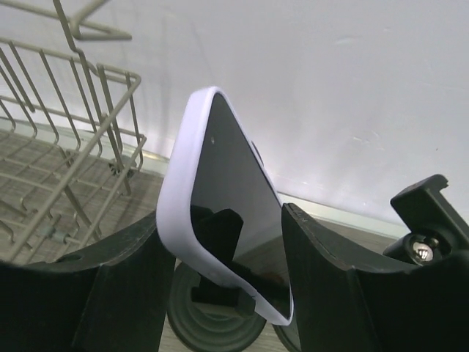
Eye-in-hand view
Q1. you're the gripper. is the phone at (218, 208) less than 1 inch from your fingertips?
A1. no

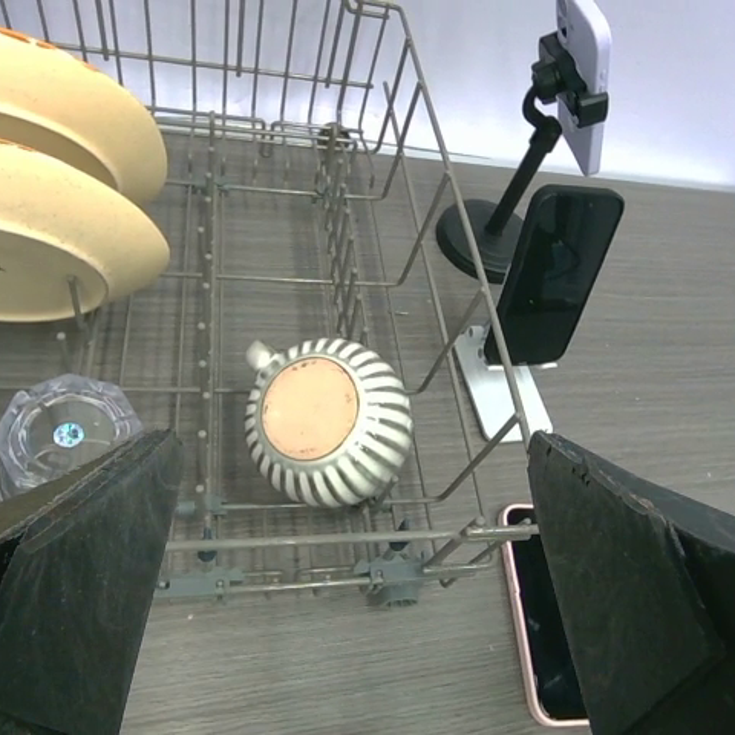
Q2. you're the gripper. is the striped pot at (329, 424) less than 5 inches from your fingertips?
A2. no

